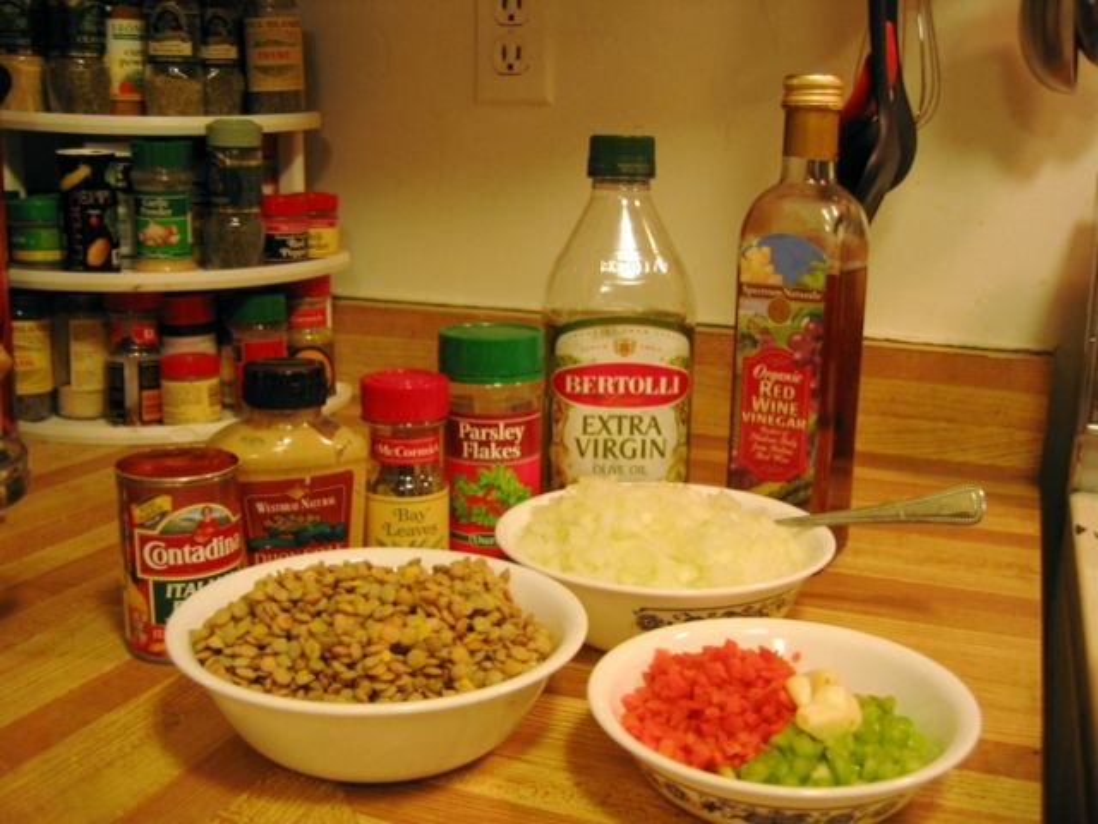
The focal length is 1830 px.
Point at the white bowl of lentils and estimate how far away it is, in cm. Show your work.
Pixel: (376, 658)
Edges: (174, 661), (579, 648)
Size in pixels = √((579 - 174)² + (661 - 648)²) = 405 px
Physical size ≈ 15.6 cm
Distance from the camera = focal length × physical size / size in pixels = 1830 × 15.6 / 405 = 70.5 cm
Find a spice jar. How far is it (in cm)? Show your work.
Pixel: (491, 426)
Edges: (482, 553), (498, 323)
Size in pixels = √((498 - 482)² + (553 - 323)²) = 231 px
Physical size ≈ 10.9 cm
Distance from the camera = focal length × physical size / size in pixels = 1830 × 10.9 / 231 = 86.4 cm
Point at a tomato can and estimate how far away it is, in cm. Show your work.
Pixel: (174, 534)
Edges: (143, 656), (196, 447)
Size in pixels = √((196 - 143)² + (656 - 447)²) = 216 px
Physical size ≈ 9.2 cm
Distance from the camera = focal length × physical size / size in pixels = 1830 × 9.2 / 216 = 77.9 cm
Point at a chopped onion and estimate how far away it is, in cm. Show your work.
Pixel: (659, 536)
Edges: (525, 526), (807, 550)
Size in pixels = √((807 - 525)² + (550 - 526)²) = 283 px
Physical size ≈ 12.4 cm
Distance from the camera = focal length × physical size / size in pixels = 1830 × 12.4 / 283 = 80.2 cm
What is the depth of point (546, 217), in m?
1.16
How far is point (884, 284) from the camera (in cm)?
108.0
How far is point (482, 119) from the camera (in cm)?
116.2
